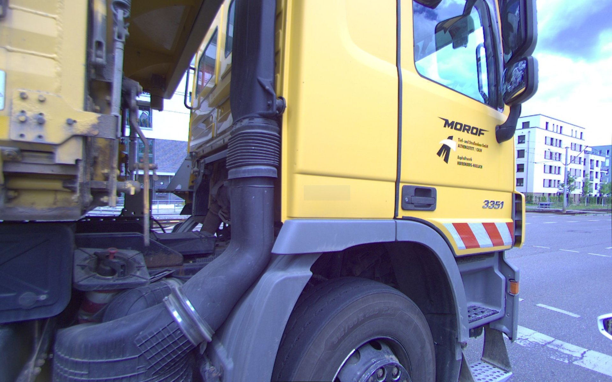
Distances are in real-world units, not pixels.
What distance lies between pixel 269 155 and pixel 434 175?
2.58ft

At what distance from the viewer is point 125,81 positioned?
2947 millimetres

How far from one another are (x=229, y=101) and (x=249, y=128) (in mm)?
163

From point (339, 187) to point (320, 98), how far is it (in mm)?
423

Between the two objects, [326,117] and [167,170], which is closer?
[326,117]

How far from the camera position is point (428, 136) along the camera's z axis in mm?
1534

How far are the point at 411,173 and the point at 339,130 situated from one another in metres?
0.42

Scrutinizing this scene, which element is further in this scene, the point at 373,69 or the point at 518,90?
the point at 518,90

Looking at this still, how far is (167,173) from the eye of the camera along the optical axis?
284 centimetres

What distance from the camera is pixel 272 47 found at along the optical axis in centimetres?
112

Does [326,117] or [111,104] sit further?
[111,104]

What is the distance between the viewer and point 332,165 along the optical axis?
59.7 inches

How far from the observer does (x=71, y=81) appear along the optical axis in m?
1.33

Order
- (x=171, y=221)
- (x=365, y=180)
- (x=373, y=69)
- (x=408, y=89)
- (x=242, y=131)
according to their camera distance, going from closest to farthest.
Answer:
(x=242, y=131) → (x=373, y=69) → (x=408, y=89) → (x=365, y=180) → (x=171, y=221)

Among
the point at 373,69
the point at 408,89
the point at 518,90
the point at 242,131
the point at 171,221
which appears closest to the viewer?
the point at 242,131

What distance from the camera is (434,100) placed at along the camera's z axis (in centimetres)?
150

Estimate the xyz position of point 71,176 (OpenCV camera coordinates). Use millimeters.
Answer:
(-847, -58, 1123)

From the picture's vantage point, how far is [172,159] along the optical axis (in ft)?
9.38

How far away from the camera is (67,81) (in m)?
1.33

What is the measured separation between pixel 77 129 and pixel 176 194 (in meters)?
2.12

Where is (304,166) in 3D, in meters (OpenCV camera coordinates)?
(-0.02, -0.12, 1.47)

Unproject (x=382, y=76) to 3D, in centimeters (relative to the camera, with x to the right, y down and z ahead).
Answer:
(29, -44, 122)

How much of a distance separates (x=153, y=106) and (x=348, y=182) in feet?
7.59
